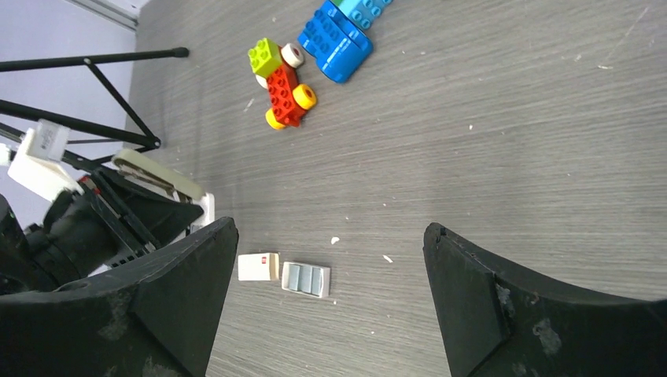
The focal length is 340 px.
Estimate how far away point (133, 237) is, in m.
0.322
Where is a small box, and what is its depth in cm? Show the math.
Position in the image: (258, 265)
Opposite edges: (258, 254), (258, 280)
Size in the image = 280 − 254 = 26 px
Physical size ≈ 3.1 cm
Distance from the camera = focal length × physical size / size in the image = 340 × 3.1 / 26 = 40.5 cm
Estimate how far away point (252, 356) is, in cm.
40.7
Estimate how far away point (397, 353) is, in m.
0.299
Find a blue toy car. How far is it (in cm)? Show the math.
Position in the image: (332, 38)
Opposite edges: (315, 61), (352, 23)
Size in the image = √((352 − 315)² + (61 − 23)²) = 53 px
Physical size ≈ 5.3 cm
Distance from the camera = focal length × physical size / size in the image = 340 × 5.3 / 53 = 34.0 cm
